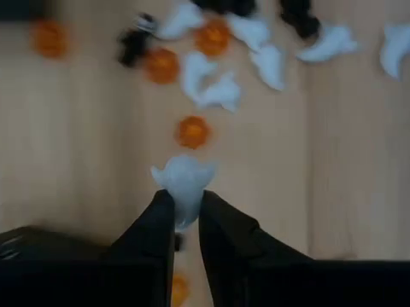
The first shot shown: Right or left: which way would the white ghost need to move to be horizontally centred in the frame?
Left
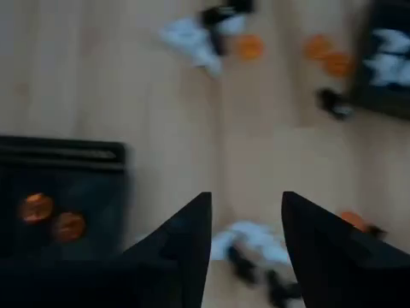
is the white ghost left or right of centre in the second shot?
Right
